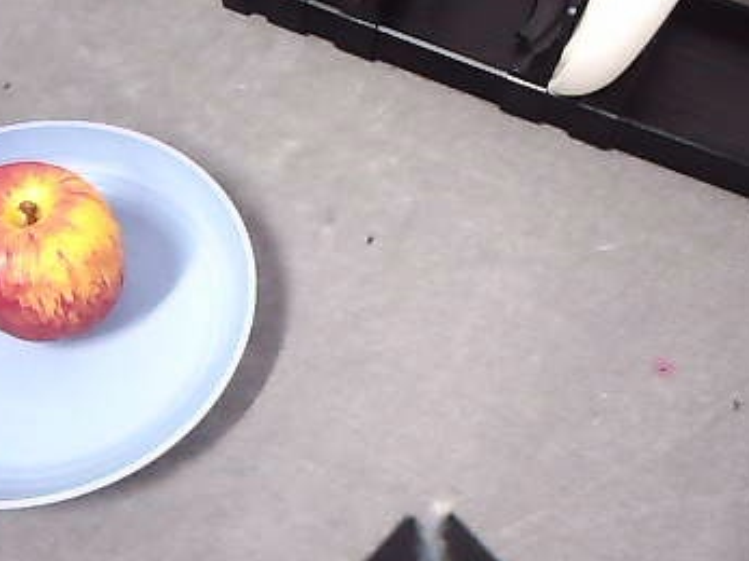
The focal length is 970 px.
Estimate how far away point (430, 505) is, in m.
0.439
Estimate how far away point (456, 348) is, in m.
0.474
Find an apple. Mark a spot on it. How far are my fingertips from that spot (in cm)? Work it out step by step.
Where the fingertips would meet: at (432, 540), depth ≈ 13.4 cm
Apple: at (31, 231), depth ≈ 40.6 cm
Forward = object depth − fingertip depth = 40.6 − 13.4 = 27.2 cm
Right of the fingertips ≈ -16.7 cm
Down from the fingertips ≈ -7.6 cm
Straight-line distance = √(forward² + right² + down²) = √(27.2² + (-16.7)² + (-7.6)²) = 32.8 cm
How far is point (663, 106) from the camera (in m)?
0.537
